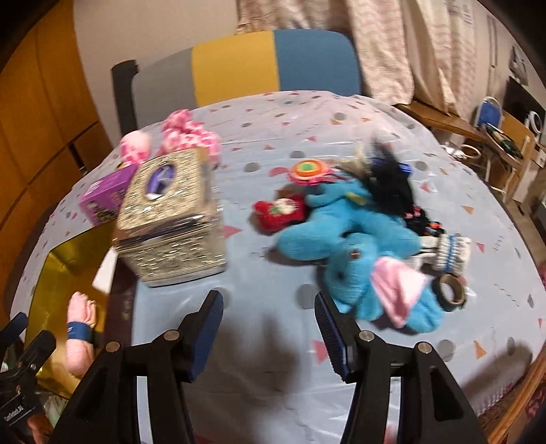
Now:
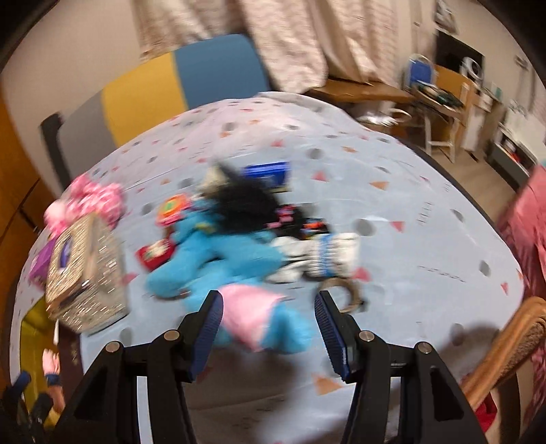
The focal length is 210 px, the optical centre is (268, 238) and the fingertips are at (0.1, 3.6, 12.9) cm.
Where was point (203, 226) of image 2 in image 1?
[352, 196]
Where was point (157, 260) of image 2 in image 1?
[283, 218]
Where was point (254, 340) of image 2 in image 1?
[407, 313]
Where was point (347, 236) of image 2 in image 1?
[467, 240]
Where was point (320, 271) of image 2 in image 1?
[443, 264]
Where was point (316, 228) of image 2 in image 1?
[436, 229]
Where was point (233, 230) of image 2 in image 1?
[380, 208]
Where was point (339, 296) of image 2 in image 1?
[447, 293]
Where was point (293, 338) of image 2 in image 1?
[430, 318]
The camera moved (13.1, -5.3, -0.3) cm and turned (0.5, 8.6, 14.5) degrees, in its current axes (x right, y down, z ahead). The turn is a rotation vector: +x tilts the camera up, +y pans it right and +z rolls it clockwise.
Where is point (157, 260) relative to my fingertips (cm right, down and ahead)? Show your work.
Same point in image 1: (283, 218)
Lens distortion: too large to triangulate
Depth by eye ≈ 26.9 cm
Right of the camera ≈ -15.8 cm
Down from the camera ≈ 3.1 cm
Offset = (right, down, depth) - fingertips = (-15.8, 3.1, 26.9) - (0.1, 3.6, 12.9) = (-15.9, -0.5, 14.0) cm
Would closing now pinch that exact spot? no
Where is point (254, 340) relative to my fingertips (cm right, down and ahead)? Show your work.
Same point in image 1: (407, 313)
Lens distortion: too large to triangulate
Depth by eye ≈ 17.6 cm
Right of the camera ≈ -1.2 cm
Down from the camera ≈ 9.3 cm
Offset = (right, down, depth) - fingertips = (-1.2, 9.3, 17.6) - (0.1, 3.6, 12.9) = (-1.3, 5.7, 4.7) cm
Would closing now pinch that exact spot? no
